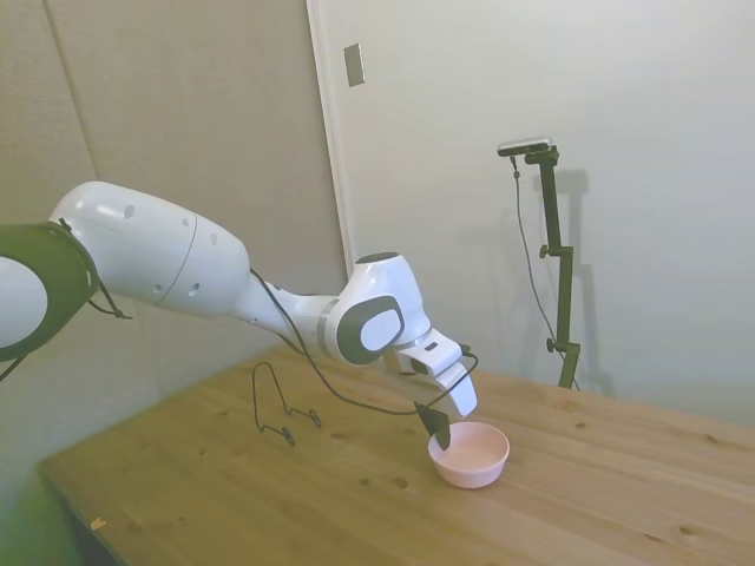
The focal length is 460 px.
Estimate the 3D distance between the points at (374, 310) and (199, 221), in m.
0.244
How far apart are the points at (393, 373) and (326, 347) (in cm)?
18.8
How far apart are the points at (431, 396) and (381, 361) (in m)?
0.114
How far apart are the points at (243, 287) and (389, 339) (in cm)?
21.1
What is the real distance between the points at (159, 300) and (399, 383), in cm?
42.0
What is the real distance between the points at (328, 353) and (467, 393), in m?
0.208
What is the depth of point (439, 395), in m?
0.687
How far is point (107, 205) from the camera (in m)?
0.423
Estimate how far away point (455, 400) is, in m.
0.653
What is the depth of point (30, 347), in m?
0.353
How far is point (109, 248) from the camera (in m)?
0.420
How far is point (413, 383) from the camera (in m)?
0.733
